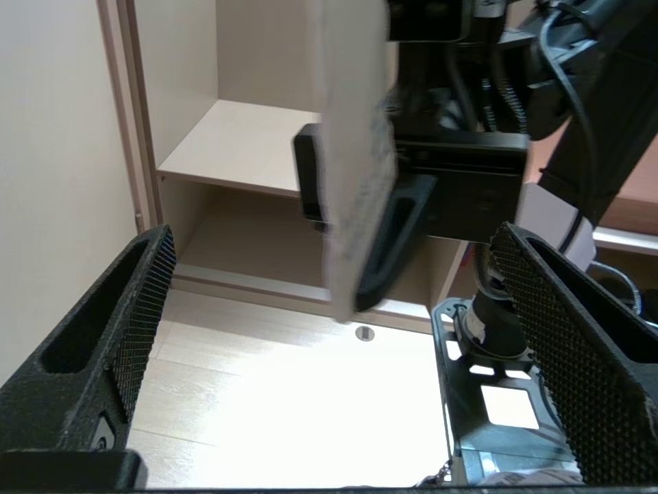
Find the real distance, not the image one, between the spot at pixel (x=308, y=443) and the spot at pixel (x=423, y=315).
45 cm.
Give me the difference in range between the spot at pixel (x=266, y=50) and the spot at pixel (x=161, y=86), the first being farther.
34 cm.
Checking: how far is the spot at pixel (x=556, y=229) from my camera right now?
43 cm.
